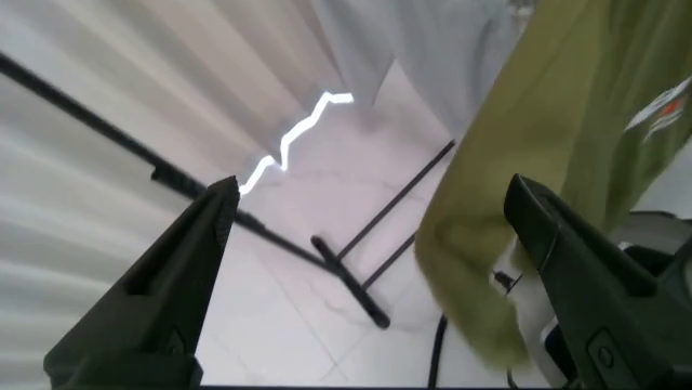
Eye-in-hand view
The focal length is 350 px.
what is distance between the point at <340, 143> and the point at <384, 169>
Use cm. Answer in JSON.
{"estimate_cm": 25}
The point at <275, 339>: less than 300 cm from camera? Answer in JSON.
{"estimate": true}
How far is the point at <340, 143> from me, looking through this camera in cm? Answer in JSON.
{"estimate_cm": 145}
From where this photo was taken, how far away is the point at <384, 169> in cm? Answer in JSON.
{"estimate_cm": 131}
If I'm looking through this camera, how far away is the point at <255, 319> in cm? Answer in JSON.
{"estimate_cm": 125}
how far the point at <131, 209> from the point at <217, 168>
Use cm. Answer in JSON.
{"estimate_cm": 35}
